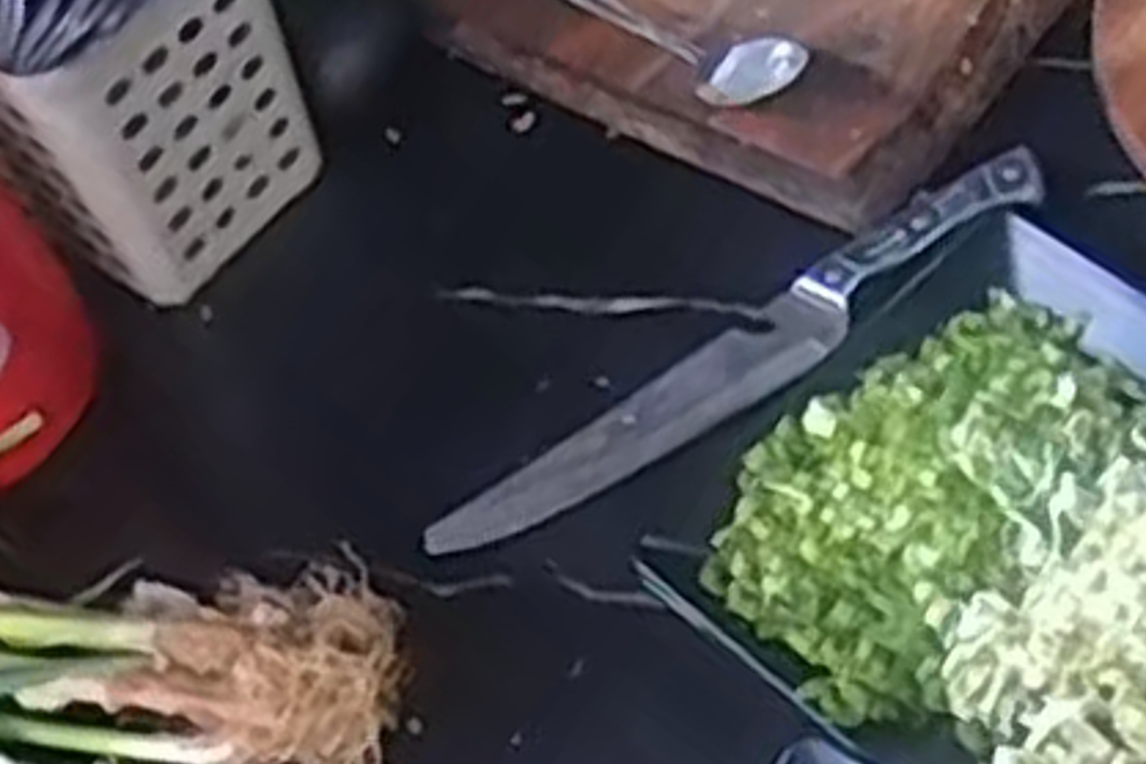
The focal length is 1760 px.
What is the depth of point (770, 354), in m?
0.643
